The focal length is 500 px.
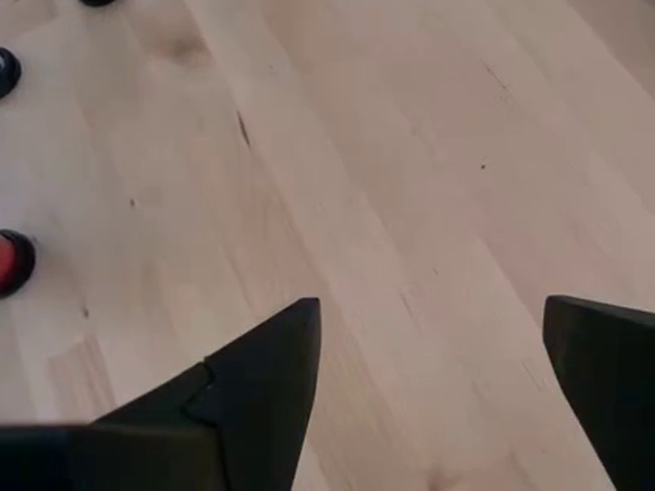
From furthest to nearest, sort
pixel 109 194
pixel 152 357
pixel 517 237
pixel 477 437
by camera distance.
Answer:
pixel 109 194, pixel 152 357, pixel 517 237, pixel 477 437

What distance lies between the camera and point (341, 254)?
308 millimetres

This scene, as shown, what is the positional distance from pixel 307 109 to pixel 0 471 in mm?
326

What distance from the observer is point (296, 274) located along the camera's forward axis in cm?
31.1

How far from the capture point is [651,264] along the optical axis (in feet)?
0.86

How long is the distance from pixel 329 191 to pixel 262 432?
0.844ft

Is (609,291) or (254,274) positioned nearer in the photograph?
(609,291)

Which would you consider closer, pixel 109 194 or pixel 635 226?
pixel 635 226

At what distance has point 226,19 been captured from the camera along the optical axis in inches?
15.21

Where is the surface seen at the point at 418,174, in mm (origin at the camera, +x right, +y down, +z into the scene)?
(58, -45, 313)

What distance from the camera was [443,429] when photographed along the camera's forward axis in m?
0.27

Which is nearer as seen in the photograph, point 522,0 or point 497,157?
point 497,157

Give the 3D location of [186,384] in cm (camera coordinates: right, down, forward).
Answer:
(-1.9, 1.9, 7.0)

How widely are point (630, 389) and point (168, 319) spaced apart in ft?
0.95

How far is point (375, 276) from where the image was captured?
29.9 cm

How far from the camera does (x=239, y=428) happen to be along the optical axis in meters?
0.07

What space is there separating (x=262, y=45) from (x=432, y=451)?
29.5 cm

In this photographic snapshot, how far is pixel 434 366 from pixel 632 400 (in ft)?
0.69

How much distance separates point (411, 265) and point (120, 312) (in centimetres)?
18.3

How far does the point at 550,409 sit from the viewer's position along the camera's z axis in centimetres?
25.4

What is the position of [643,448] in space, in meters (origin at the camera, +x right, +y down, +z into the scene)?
(0.046, 0.030, 0.069)

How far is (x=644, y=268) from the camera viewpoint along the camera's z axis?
263mm

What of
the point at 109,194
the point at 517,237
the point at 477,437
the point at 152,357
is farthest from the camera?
the point at 109,194
